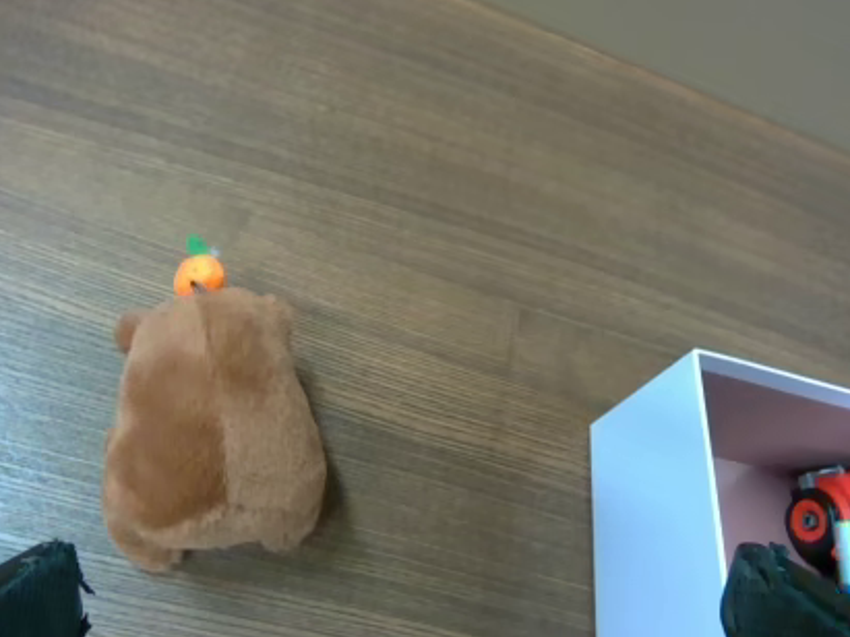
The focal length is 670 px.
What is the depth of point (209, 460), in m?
0.219
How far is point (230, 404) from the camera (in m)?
0.223
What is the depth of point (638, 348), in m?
0.401
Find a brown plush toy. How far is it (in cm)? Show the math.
Position in the image: (209, 431)
Opposite edges: (112, 426), (308, 393)
Apparent size = sqrt((308 - 112)^2 + (426 - 393)^2) = 199 px
Real size: about 6.8 cm
Depth = focal length * real size / apparent size = 670 * 6.8 / 199 = 22.9 cm
